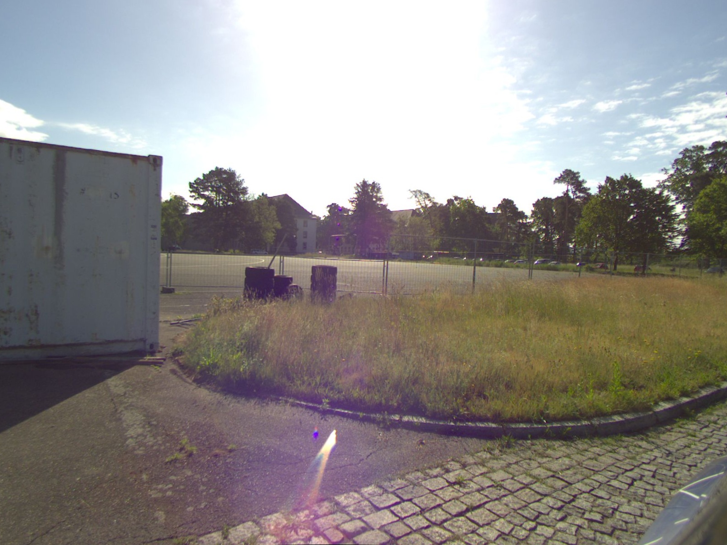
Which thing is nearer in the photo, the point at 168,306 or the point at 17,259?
the point at 17,259

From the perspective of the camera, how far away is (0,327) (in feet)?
16.4

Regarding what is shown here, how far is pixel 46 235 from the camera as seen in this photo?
5.26 m

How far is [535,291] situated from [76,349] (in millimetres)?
9448

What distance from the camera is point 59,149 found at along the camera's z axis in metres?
5.26

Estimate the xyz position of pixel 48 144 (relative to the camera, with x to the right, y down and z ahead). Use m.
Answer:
(-3.80, -1.49, 5.18)

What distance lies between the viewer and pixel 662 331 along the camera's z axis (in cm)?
807

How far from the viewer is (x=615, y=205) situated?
57183 millimetres

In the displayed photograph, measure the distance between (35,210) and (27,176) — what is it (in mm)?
389

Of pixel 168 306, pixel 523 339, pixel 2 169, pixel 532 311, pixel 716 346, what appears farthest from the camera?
pixel 168 306

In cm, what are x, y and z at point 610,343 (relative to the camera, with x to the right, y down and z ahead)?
(360, 100, 692)

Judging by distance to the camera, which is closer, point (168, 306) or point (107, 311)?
point (107, 311)

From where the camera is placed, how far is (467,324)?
8.00 metres

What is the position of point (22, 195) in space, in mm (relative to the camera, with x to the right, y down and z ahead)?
(-4074, -887, 5101)

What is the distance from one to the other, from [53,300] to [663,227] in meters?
63.3

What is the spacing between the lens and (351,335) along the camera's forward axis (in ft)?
22.7

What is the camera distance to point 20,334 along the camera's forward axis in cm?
515

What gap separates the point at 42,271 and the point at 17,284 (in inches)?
11.4

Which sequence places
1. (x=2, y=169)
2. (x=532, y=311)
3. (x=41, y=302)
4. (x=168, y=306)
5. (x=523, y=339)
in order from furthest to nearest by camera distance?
1. (x=168, y=306)
2. (x=532, y=311)
3. (x=523, y=339)
4. (x=41, y=302)
5. (x=2, y=169)

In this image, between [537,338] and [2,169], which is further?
[537,338]

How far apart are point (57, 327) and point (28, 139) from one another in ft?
7.23

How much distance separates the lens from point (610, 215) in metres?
57.0

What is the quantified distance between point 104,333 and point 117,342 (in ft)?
0.66
